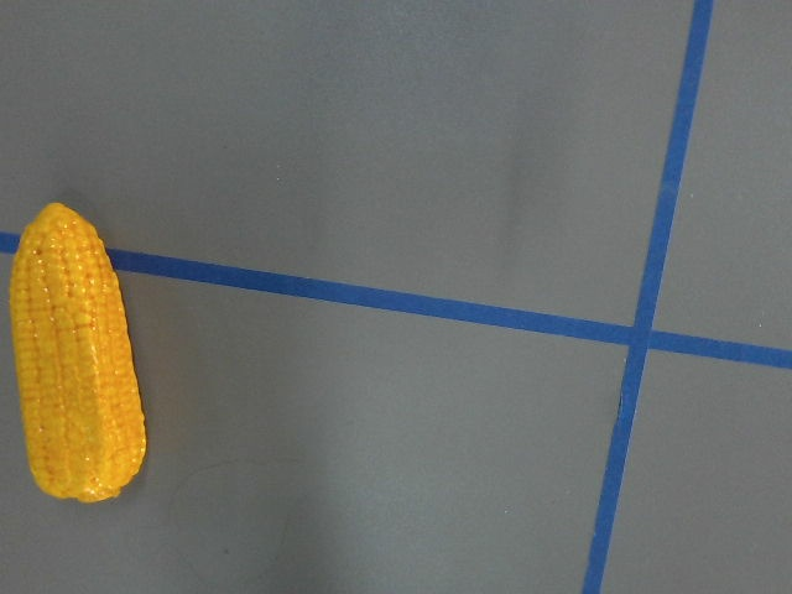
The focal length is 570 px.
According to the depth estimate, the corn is 24.8 cm from the camera.
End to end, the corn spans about 13.4 cm.
